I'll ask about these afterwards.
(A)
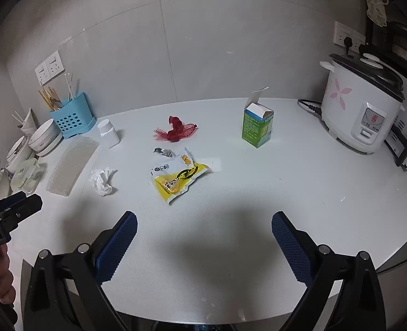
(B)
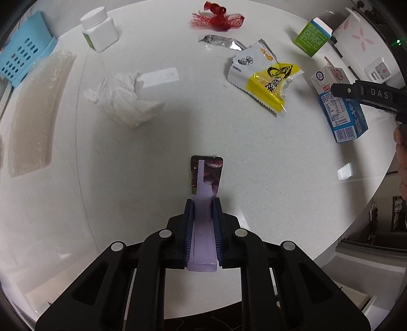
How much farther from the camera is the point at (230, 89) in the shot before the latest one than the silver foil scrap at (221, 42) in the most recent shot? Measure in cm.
31.2
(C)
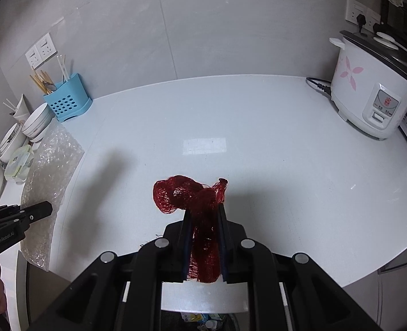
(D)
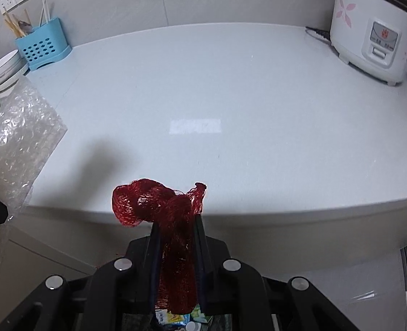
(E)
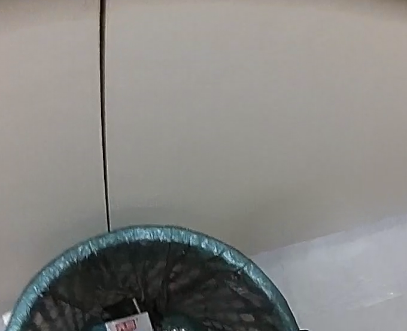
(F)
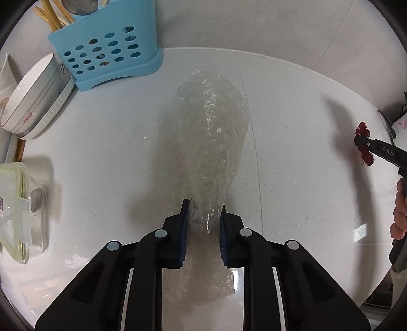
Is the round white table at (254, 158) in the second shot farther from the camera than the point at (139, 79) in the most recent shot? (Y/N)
N
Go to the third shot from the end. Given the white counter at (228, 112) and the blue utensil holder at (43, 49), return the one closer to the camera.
white counter
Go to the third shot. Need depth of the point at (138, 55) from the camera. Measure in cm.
41.3
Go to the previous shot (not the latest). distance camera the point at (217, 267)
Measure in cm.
34.4
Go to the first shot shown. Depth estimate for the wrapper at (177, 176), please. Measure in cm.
29.9
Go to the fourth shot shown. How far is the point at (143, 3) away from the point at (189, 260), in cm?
64.1
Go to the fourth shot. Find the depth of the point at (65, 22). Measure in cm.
48.8
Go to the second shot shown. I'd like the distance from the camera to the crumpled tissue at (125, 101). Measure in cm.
11.5
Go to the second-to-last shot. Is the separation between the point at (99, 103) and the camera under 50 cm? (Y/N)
Y
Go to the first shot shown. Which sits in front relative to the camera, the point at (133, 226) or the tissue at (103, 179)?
point at (133, 226)
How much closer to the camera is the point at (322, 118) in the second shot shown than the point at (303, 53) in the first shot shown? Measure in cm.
18.4
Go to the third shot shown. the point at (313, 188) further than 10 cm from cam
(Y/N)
Y
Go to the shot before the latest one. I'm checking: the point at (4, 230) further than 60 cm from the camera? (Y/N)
N
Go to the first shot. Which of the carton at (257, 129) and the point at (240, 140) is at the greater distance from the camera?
point at (240, 140)
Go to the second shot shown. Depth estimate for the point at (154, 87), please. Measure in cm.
14.6
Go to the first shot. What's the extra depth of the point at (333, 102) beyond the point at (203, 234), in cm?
6.2
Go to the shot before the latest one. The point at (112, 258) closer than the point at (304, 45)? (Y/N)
N
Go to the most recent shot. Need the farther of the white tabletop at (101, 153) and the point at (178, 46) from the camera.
point at (178, 46)
